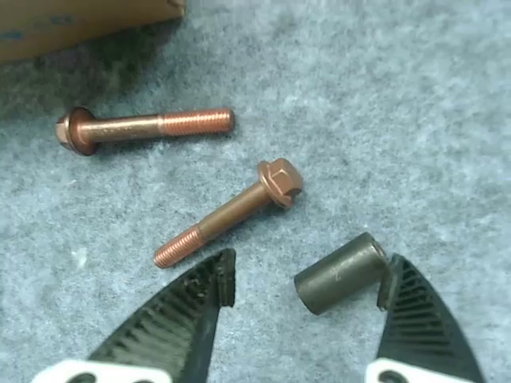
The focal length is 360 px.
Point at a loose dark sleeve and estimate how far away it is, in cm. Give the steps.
Location: (339, 273)
Edges: (302, 300), (382, 250)
Apparent span = sqrt((382 - 302)^2 + (300 - 250)^2) = 94 px
Physical span ≈ 3.4 cm
Depth = focal length * physical span / apparent span = 360 * 3.4 / 94 = 13.0 cm
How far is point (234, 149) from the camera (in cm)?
14.8
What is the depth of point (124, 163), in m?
0.161
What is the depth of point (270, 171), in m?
0.132
